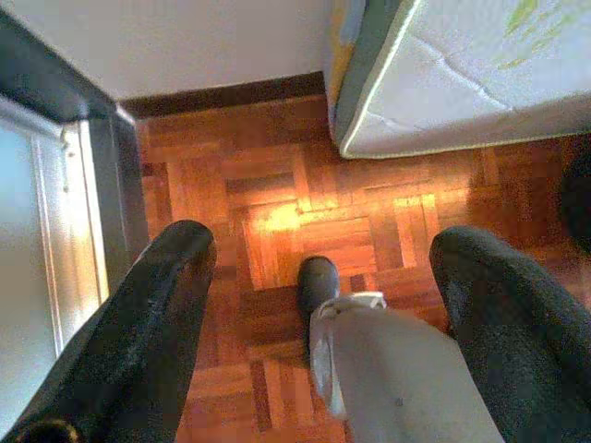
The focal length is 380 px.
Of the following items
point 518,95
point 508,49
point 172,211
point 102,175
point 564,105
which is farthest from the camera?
point 172,211

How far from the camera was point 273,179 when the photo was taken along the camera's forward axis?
26.43 inches

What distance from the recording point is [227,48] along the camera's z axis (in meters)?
0.494

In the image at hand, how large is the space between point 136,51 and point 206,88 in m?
0.155

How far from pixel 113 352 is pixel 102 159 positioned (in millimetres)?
597

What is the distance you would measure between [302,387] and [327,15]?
0.580 m

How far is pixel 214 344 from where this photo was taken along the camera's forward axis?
2.192 ft

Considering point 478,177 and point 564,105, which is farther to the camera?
point 478,177

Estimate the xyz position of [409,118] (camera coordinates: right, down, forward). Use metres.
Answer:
(0.125, -0.116, 0.413)

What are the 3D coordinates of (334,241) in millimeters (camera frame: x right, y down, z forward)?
(68, 33, 671)

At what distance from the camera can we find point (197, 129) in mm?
677

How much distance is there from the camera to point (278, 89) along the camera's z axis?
640 mm

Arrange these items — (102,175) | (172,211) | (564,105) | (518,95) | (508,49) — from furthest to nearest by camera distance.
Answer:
1. (172,211)
2. (102,175)
3. (564,105)
4. (518,95)
5. (508,49)

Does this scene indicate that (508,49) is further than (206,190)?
No

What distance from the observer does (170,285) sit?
0.069m

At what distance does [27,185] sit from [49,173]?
5.1cm

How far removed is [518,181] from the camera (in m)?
0.662

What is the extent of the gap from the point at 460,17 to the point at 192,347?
238 mm

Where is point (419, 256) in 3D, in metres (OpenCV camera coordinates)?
(0.221, 0.059, 0.672)

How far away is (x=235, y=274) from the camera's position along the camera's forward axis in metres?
0.673

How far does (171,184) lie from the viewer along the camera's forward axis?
68.1cm

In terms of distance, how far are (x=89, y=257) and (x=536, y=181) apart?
75.8cm

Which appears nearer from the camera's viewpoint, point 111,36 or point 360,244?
point 111,36
